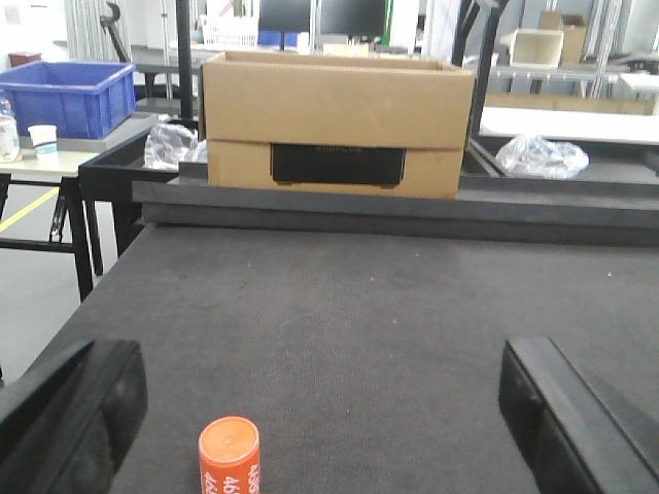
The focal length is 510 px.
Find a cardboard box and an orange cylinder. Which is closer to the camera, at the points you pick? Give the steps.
Cardboard box: pixel (336, 122), depth ~ 92.7 cm
Orange cylinder: pixel (229, 460), depth ~ 38.9 cm
Comparison: 38.9 < 92.7
Closer: orange cylinder
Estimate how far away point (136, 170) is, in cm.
138.2
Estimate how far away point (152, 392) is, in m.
0.544
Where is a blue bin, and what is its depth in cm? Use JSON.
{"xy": [68, 94], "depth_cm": 153.2}
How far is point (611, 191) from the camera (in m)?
1.075
